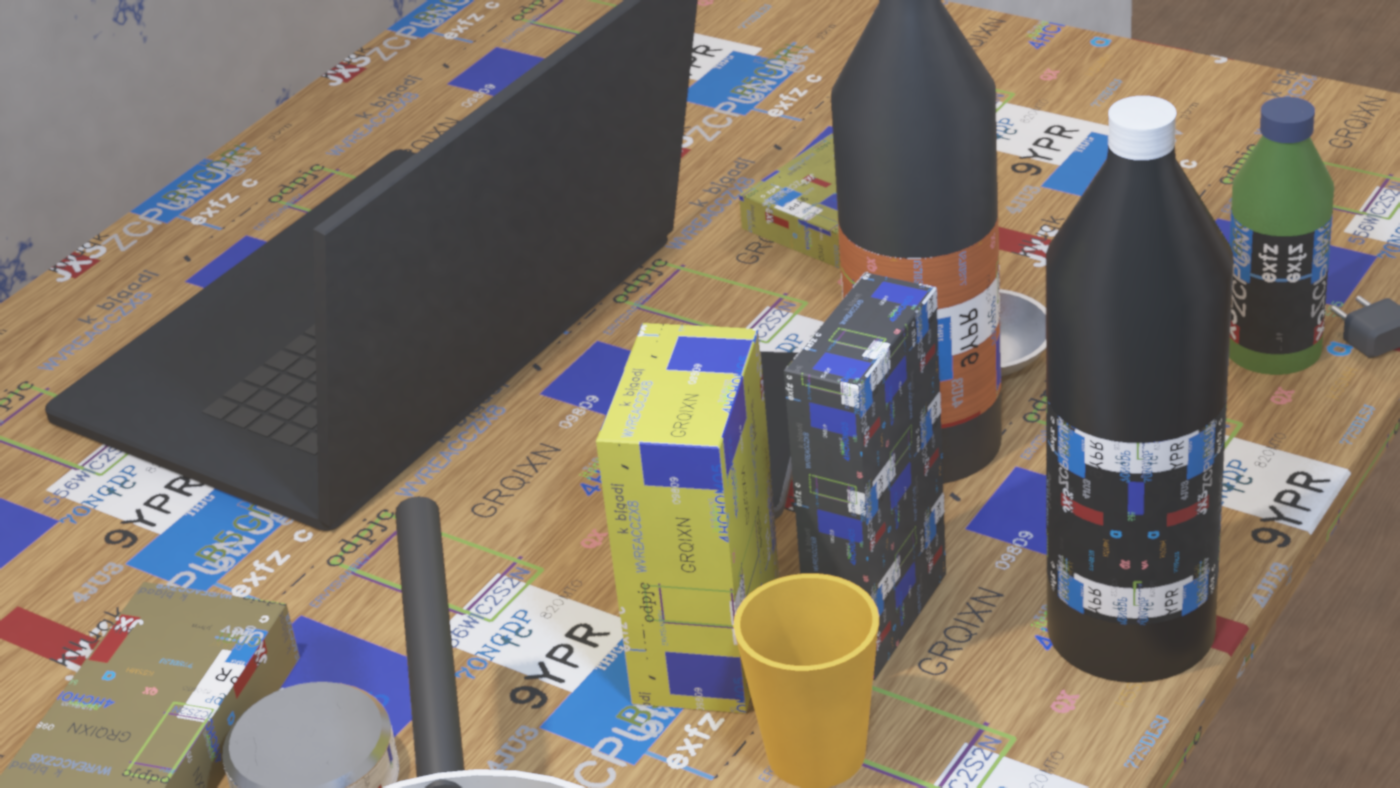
The spot at 1089,196 nearer to the lens than the spot at 929,572?

Yes

From this vantage point, how far off is the spot at 116,142? Answer in a sentence.

Looking through the camera, the spot at 116,142 is about 1.72 m away.

the depth at the box located at 688,510? Answer in a sentence.

The picture puts the box located at 688,510 at a depth of 1.21 m.

Could you figure out which of the laptop located at 411,284 and the bottle located at 1136,410 is farther away? Answer in a sentence.

Of the two, the laptop located at 411,284 and the bottle located at 1136,410, the farther is the laptop.

Quick sanity check: the spot at 1333,15 more than 1.5 m out from the camera?

Yes

From where this photo was taken, how far away is the spot at 233,413? Answer in a sentence.

The spot at 233,413 has a depth from the camera of 1.52 m.

How far back from the lens is the spot at 907,205? Answer in a sentence.

The spot at 907,205 appears at a camera distance of 1.32 m.

